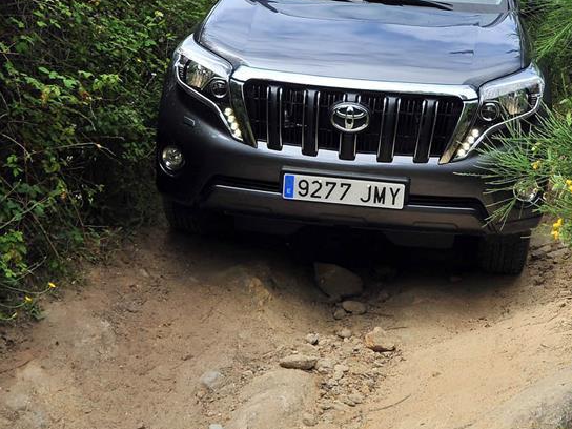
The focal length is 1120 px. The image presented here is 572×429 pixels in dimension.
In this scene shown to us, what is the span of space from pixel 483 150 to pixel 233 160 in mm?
1145

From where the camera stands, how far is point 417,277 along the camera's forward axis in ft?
19.9

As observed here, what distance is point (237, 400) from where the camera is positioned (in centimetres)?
470

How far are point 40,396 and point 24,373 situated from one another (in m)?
0.14

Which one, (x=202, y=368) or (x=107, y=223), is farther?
(x=107, y=223)

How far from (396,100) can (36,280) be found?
6.02ft

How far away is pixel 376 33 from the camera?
5574 mm

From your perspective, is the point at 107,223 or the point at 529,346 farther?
the point at 107,223

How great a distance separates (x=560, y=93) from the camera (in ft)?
25.6

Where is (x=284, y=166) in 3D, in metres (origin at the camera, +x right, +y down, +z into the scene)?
(-0.01, -0.22, 5.10)

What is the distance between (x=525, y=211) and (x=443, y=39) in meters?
0.98

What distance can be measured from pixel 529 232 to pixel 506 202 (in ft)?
1.83

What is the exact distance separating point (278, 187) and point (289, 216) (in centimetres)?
15

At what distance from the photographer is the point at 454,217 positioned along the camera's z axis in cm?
514

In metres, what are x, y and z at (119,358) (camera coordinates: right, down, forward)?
(-0.72, 0.62, 4.91)

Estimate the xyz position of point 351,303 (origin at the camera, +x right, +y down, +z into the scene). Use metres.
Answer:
(0.33, 0.45, 5.69)

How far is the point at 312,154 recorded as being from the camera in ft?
16.8

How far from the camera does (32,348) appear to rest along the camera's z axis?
4.72 m

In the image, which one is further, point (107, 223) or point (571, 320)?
point (107, 223)

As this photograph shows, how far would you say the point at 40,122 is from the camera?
16.5 feet

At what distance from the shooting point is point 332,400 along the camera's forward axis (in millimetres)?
4713
